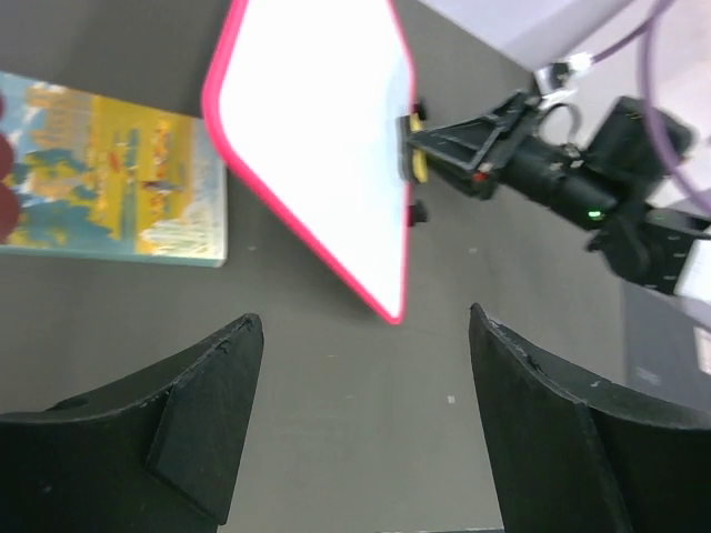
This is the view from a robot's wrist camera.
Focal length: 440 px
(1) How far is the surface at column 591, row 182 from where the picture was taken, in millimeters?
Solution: 403 mm from the camera.
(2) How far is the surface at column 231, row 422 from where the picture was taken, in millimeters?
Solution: 117 mm from the camera.
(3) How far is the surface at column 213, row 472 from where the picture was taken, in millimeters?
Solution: 104 mm from the camera.
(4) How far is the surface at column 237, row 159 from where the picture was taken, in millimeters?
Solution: 198 mm from the camera.
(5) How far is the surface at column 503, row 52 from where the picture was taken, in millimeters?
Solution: 737 mm from the camera.
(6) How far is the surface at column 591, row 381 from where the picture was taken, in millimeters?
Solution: 87 mm from the camera.
